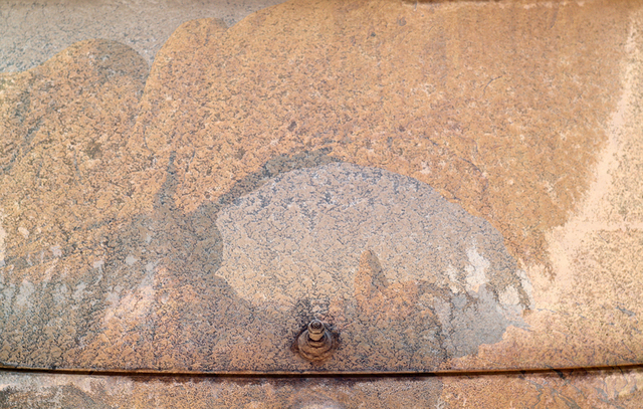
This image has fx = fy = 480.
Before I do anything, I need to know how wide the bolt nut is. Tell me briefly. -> Probably around 3.6 centimeters.
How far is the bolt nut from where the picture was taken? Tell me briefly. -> Depth: 41.4 centimeters.
